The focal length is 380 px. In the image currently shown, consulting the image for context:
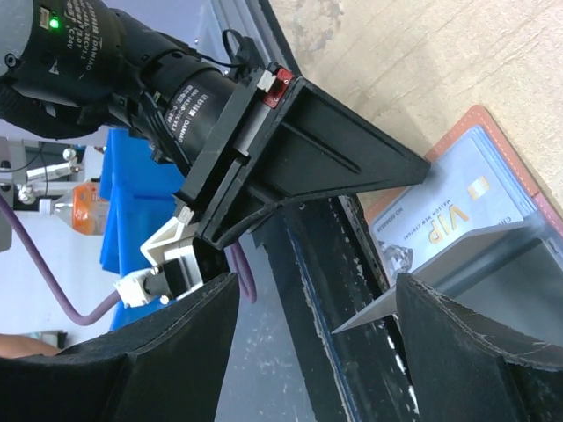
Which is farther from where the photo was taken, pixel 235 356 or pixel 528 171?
pixel 235 356

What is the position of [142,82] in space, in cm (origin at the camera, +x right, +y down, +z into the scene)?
(-7.5, -7.0, 21.7)

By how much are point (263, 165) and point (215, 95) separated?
1.80 inches

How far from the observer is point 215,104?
0.678 ft

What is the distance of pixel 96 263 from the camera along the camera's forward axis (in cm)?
271.9

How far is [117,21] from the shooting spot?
0.212m

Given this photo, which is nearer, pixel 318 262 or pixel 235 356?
pixel 318 262

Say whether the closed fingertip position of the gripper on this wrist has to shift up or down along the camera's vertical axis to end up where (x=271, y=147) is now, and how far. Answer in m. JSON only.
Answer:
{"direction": "up", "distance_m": 0.061}

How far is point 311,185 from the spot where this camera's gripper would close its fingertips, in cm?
7.1

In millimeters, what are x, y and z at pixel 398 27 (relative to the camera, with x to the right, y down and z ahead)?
(77, -120, 244)

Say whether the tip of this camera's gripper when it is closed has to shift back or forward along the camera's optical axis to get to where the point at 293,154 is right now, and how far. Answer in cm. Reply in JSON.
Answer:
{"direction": "forward", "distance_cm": 5.4}

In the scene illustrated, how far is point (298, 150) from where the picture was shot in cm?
20.1

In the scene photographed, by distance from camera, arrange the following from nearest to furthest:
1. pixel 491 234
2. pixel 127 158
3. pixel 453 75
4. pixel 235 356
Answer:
pixel 491 234, pixel 453 75, pixel 235 356, pixel 127 158

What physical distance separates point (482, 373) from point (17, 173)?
1.269 metres

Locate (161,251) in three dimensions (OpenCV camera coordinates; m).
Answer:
(-0.071, 0.025, 0.237)

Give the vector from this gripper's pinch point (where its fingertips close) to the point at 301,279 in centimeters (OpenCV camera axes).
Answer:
(0.4, 2.9, 17.4)

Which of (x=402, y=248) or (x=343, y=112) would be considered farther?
(x=402, y=248)

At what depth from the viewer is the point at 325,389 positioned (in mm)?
287

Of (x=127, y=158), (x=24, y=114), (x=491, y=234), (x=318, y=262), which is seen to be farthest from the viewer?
(x=127, y=158)

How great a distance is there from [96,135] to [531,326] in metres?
0.864

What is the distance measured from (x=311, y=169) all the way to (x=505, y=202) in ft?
0.314

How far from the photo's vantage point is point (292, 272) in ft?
1.113

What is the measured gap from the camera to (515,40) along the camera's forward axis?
6.83 inches

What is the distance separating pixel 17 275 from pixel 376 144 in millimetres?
2991

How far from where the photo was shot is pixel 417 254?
0.209 meters

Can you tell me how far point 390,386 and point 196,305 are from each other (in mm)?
180

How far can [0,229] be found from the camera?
114.5 cm
